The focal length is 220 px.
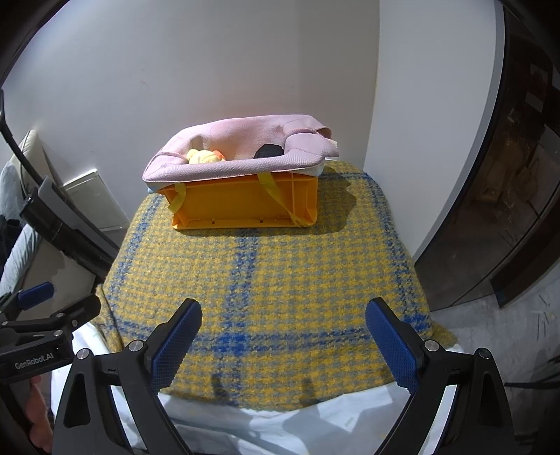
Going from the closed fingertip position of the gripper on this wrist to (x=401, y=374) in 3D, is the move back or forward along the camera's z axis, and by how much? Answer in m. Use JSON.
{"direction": "back", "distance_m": 0.064}

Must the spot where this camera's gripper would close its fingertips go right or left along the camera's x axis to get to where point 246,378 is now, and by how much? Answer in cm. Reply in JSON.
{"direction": "left", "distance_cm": 4.7}

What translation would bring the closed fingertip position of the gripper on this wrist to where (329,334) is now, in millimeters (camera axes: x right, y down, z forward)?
(64, 90, 142)

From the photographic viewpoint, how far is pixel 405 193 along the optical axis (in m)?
0.358

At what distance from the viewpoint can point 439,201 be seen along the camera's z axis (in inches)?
9.99

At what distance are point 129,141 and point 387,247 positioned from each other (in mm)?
735

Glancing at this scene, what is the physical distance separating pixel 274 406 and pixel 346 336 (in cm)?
13.4

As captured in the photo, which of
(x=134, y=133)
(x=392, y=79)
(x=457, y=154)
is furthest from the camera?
(x=134, y=133)

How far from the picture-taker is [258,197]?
0.349 m

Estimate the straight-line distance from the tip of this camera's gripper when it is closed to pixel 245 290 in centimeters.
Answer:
20.7

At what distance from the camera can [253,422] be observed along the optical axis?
19.7cm

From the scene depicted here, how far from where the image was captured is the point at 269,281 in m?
0.333

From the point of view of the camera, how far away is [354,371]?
0.763 feet

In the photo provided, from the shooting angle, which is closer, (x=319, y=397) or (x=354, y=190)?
(x=319, y=397)

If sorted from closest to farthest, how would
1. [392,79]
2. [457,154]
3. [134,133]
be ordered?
[457,154]
[392,79]
[134,133]

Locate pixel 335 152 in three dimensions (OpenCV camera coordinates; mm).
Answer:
(87, -142, 318)

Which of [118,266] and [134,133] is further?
[134,133]

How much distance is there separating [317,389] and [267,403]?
0.066m

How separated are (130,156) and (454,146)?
0.799 metres

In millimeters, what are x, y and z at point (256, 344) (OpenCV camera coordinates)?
(-34, 140, 268)

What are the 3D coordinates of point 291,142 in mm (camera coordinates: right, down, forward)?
(15, -155, 316)

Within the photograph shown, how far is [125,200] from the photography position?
66.6 cm

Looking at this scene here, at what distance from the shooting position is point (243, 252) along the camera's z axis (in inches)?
14.61

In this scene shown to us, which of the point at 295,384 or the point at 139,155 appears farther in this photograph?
the point at 139,155

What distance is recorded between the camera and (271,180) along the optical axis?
300 millimetres

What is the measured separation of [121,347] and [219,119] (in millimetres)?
540

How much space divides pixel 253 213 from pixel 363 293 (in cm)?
23.1
